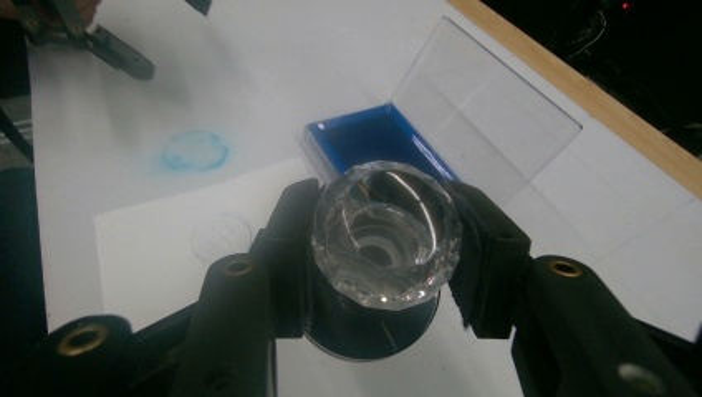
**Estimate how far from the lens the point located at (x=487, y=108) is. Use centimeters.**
27.1 centimeters

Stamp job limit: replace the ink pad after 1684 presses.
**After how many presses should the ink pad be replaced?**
The ink pad should be replaced after 1684 presses.

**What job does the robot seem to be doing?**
Stamping paper with ink

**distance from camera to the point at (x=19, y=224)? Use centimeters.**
26.0 centimeters

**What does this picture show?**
A black gripper holds a stamp with a clear faceted handle above a white table with a blue ink pad, a sheet of paper and a blue smudge.

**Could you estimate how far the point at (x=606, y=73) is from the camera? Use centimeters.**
175.1 centimeters

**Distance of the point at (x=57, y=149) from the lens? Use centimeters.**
26.4 centimeters

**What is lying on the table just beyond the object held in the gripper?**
It is an open blue ink pad with a clear lid.

